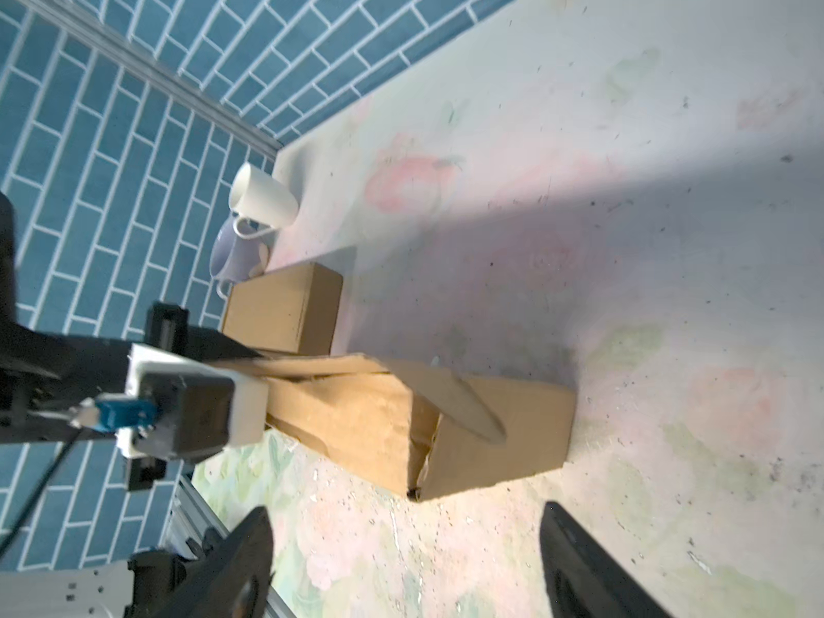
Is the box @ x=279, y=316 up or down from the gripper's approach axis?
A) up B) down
B)
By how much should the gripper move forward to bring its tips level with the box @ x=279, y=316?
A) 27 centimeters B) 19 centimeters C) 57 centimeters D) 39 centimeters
D)
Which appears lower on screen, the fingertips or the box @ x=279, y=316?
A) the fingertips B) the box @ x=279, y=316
A)
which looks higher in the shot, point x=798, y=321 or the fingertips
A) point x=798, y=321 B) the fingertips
A)
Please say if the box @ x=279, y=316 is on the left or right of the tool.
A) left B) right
A)
